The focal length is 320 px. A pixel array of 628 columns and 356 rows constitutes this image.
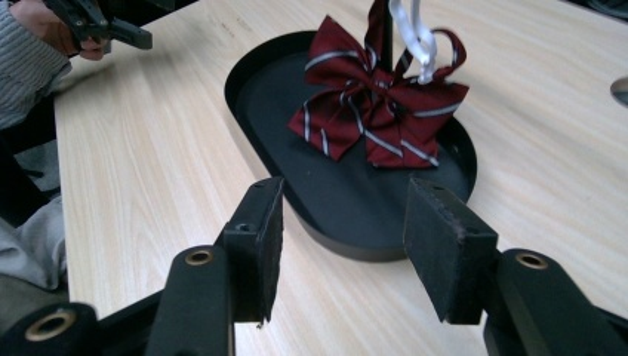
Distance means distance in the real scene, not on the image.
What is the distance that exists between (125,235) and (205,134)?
13.0cm

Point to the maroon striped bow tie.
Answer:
(378,111)

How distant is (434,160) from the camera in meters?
0.271

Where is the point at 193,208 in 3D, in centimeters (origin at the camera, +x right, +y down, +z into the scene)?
(-11.3, 2.9, 30.1)

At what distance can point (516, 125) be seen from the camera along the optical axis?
29.0 centimetres

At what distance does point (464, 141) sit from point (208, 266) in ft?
0.822

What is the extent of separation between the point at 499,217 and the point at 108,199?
36.2 centimetres

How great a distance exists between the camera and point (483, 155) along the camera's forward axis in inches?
10.96

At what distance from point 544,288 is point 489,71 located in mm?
338

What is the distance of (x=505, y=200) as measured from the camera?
0.823 ft

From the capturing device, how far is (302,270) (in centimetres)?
24.8

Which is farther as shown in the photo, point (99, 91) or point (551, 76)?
point (99, 91)

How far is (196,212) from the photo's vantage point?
0.298 meters

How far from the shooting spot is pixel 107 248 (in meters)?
0.293

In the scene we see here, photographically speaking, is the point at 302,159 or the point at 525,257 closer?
the point at 525,257

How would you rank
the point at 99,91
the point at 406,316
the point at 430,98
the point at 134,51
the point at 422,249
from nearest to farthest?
1. the point at 422,249
2. the point at 406,316
3. the point at 430,98
4. the point at 99,91
5. the point at 134,51

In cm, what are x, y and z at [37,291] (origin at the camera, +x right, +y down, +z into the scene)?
(-30.6, 12.6, 35.4)

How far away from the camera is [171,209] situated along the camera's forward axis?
0.306m

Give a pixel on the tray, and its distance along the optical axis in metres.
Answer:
[348,248], 0.227 metres
